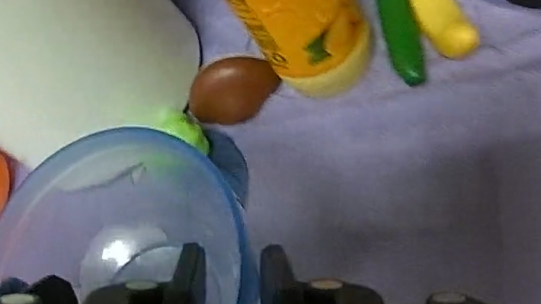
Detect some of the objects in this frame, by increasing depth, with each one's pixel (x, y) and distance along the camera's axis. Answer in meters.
1. bright green toy: [178, 124], 0.297 m
2. brown toy egg: [232, 90], 0.304 m

